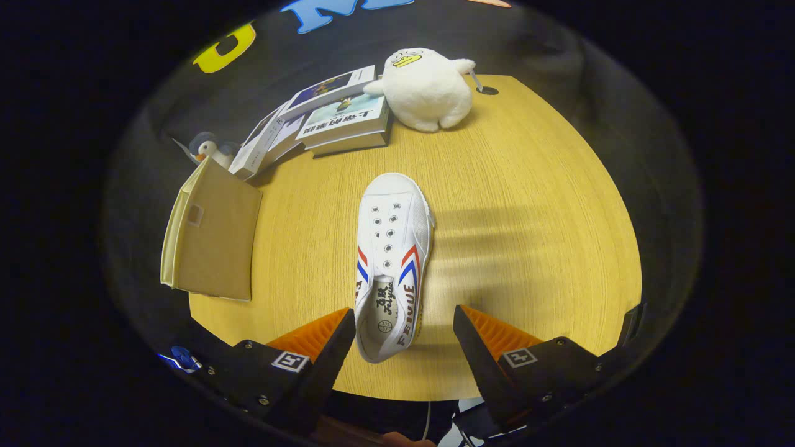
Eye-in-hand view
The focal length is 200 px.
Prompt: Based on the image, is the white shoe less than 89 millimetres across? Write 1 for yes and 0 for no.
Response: 1

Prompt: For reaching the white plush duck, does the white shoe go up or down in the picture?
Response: up

